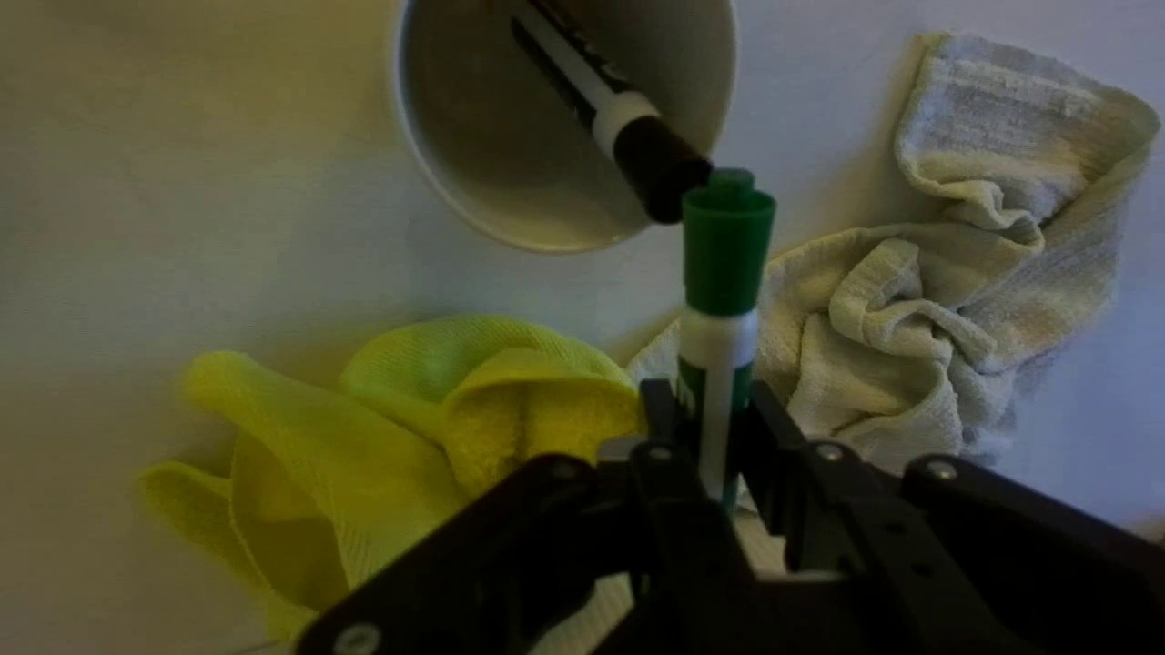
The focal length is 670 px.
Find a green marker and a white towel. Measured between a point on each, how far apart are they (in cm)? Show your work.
Green marker: at (730, 212), depth ≈ 12.7 cm
White towel: at (920, 312), depth ≈ 31.4 cm
Difference across the image ≈ 13.0 cm
Depth difference = 31.4 - 12.7 = 18.7 cm
Straight-line distance = sqrt(difference across the image^2 + depth difference^2) = sqrt(13.0^2 + 18.7^2) = 22.8 cm
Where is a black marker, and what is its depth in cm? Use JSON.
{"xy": [665, 169], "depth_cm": 13.4}
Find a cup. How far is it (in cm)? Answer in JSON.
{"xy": [515, 166], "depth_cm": 23.0}
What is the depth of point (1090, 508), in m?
0.492
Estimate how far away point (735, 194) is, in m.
0.128
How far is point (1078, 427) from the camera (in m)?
0.443
